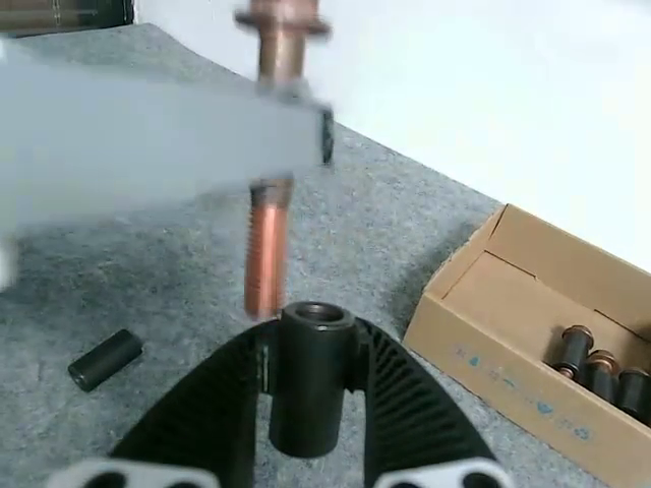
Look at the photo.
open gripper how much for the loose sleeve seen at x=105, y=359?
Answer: 0.018 m.
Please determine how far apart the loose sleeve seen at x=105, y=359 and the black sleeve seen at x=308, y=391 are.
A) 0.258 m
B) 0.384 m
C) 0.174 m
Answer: C
